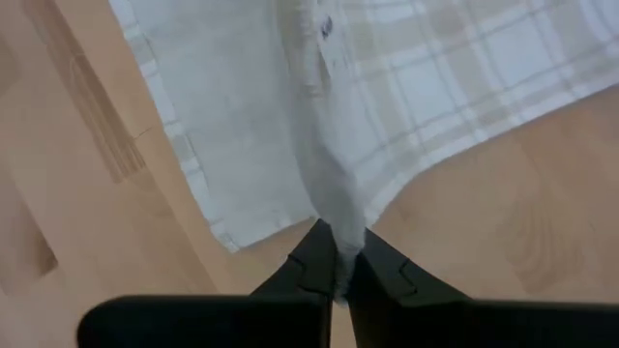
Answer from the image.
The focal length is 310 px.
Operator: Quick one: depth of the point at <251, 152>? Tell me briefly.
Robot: In camera coordinates, the point at <251, 152> has a depth of 225 millimeters.
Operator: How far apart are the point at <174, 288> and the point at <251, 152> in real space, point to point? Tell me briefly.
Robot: A string stretched from the point at <174, 288> to the point at <251, 152> would measure 116 millimeters.
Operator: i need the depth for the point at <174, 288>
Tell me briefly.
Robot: The point at <174, 288> has a depth from the camera of 230 millimeters.
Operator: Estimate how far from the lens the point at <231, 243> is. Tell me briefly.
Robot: The camera sees the point at <231, 243> at a depth of 228 millimeters.
